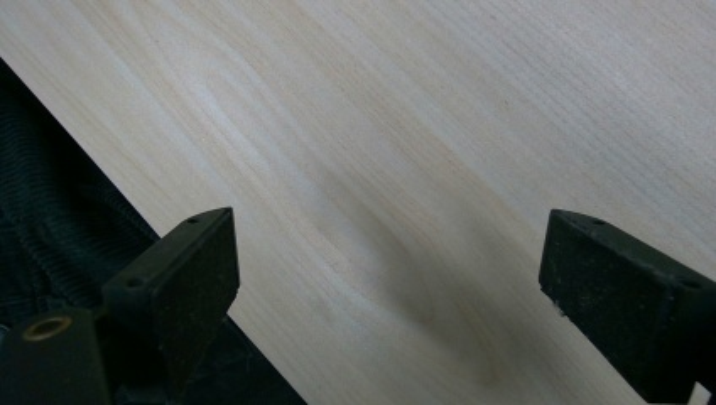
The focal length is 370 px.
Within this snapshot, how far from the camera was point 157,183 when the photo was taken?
0.154 m

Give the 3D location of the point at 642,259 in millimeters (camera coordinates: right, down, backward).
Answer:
(51, 10, -65)

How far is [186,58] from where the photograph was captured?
14.6cm

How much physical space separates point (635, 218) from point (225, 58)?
0.513ft

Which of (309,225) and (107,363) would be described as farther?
(309,225)

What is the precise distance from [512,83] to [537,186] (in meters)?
0.036

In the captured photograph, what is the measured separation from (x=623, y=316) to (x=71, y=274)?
0.208 meters

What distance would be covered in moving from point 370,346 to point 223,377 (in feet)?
0.221

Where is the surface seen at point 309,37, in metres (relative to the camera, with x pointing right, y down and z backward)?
(-0.018, -0.061, -0.135)

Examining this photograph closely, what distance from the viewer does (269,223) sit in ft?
0.476

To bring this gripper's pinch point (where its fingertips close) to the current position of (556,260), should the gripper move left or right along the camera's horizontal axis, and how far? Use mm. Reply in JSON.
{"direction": "right", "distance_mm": 37}

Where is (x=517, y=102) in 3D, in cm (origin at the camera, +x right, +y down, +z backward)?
(5.4, -3.3, -12.2)

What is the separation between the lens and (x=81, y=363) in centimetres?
5.1

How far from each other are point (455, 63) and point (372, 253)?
7.4cm

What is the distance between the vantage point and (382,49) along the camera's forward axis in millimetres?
130

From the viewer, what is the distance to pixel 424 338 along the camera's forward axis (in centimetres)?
13.6

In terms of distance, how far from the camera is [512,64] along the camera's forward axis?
122 millimetres

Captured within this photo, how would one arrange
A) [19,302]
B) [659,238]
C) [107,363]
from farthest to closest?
1. [19,302]
2. [659,238]
3. [107,363]

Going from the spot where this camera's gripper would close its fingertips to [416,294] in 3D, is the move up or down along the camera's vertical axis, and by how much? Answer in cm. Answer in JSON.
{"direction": "down", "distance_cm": 2.7}

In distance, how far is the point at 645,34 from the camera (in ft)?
0.370

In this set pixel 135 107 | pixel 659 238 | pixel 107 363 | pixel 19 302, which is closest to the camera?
pixel 107 363

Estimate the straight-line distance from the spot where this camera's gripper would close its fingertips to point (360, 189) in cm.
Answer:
2.7

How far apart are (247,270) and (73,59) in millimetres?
119

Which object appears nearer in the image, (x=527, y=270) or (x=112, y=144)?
(x=527, y=270)

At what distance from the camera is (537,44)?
119 mm

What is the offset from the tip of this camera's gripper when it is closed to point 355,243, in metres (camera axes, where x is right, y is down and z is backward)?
(-0.010, 0.009, -0.026)

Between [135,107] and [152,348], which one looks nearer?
[152,348]
